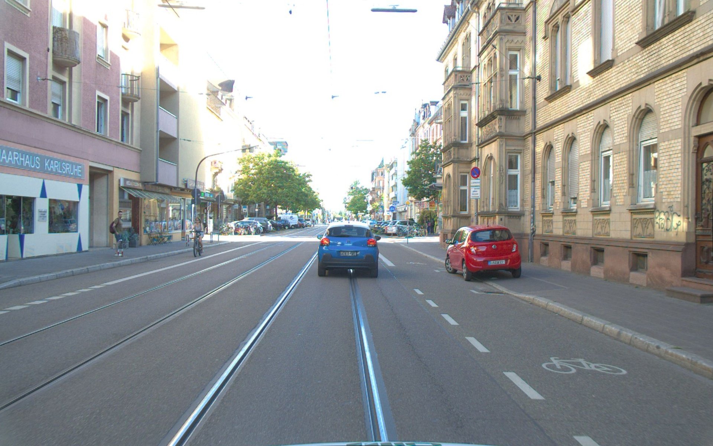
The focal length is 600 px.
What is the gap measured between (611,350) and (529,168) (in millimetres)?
15413

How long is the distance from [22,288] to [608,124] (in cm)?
1535

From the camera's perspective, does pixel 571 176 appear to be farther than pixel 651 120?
Yes

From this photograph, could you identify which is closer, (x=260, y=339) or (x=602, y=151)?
(x=260, y=339)

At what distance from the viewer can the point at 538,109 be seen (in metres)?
21.8

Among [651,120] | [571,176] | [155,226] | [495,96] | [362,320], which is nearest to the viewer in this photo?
[362,320]

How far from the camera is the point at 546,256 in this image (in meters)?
20.4

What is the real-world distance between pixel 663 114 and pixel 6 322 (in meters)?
13.2

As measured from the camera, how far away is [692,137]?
12.3 m

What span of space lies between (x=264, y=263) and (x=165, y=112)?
16.8 metres

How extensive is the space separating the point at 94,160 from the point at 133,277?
472 inches

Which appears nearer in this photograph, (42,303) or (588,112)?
(42,303)

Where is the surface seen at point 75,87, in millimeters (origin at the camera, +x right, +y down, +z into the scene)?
(-11756, -5143, 24542)

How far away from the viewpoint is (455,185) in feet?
106

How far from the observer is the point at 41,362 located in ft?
21.1

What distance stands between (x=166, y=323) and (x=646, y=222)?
10.9 metres

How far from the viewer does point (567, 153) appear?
19108 millimetres

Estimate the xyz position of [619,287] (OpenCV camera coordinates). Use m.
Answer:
(5.92, 1.48, 13.78)

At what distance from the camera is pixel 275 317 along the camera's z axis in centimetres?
968

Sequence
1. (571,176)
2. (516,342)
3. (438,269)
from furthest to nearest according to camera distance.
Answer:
1. (438,269)
2. (571,176)
3. (516,342)

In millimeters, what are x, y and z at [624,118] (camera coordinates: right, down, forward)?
(6598, -2426, 15079)

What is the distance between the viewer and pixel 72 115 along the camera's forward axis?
24432 mm

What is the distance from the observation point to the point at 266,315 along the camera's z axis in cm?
977
